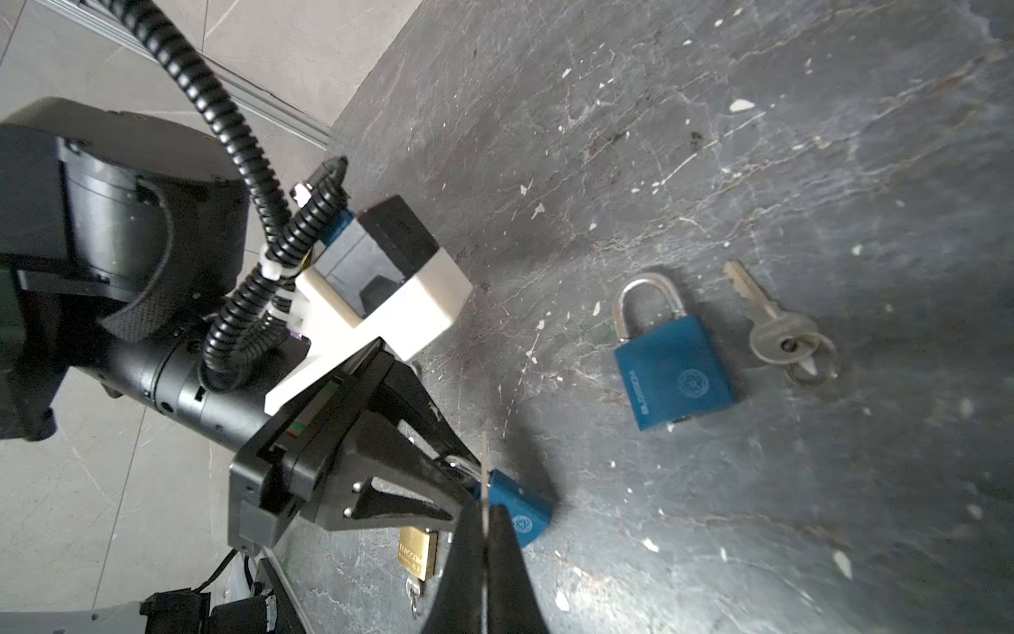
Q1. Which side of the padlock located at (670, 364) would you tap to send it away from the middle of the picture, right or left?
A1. Left

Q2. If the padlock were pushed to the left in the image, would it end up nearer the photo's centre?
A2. Yes

